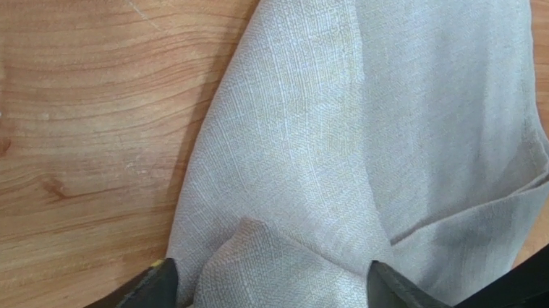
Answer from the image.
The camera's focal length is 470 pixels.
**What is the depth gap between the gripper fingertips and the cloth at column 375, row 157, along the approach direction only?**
Still 8.1 centimetres.

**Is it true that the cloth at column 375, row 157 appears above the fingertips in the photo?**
Yes.

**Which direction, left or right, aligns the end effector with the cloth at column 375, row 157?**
Right, that's it.

